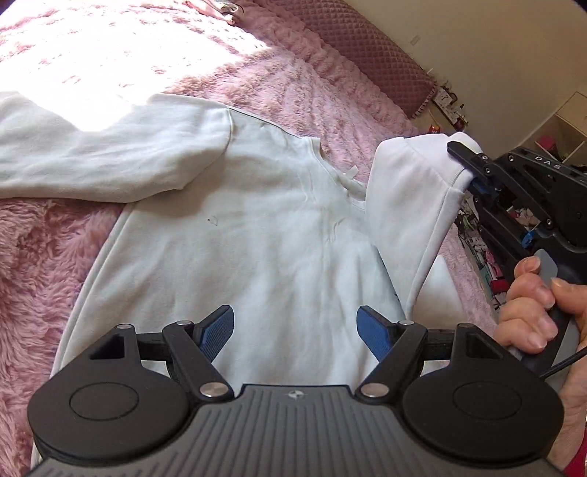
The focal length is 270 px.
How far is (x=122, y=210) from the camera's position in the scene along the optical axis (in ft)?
0.589

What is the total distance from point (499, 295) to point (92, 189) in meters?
2.445

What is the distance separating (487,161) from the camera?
0.564 feet

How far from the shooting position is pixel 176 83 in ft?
1.034

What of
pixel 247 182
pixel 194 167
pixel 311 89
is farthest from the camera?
pixel 311 89

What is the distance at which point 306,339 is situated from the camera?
22.5 centimetres

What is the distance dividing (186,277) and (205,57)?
1.629ft

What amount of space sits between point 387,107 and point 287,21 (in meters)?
0.854

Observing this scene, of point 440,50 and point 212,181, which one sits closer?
point 212,181

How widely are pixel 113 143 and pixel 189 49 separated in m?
0.386

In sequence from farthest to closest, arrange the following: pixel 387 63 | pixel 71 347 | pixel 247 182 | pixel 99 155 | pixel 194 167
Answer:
pixel 387 63 → pixel 247 182 → pixel 194 167 → pixel 99 155 → pixel 71 347

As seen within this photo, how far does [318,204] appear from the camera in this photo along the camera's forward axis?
36.5cm

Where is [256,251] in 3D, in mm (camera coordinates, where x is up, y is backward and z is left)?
(-5, -244, 34)

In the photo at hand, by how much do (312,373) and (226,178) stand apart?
0.671ft

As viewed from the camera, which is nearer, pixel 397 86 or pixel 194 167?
pixel 194 167

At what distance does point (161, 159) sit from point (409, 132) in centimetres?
161.4

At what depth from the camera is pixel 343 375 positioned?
22.5 centimetres

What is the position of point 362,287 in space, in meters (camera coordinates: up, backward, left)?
(-0.050, -0.319, -0.081)

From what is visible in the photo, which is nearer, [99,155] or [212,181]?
[99,155]

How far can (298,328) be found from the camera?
0.743ft

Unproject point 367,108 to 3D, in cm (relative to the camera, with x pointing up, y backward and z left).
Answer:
(78.5, -138.9, -41.5)

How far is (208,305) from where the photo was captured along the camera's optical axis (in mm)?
187

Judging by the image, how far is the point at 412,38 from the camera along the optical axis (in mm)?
1572
